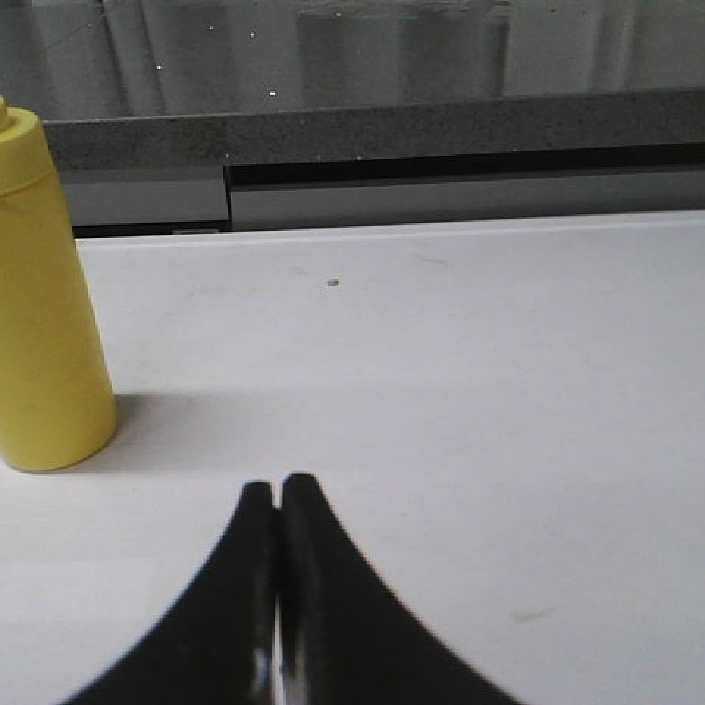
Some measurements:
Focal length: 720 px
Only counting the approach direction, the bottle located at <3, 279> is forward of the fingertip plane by 18.9 centimeters.
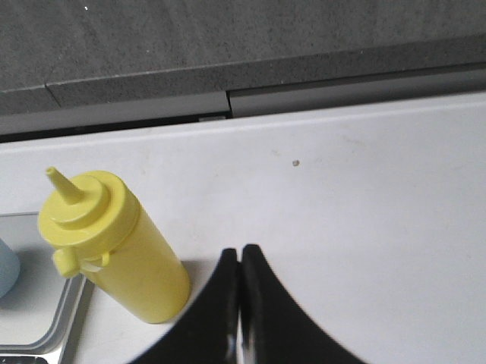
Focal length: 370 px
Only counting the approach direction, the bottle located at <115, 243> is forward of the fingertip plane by 11.1 centimeters.
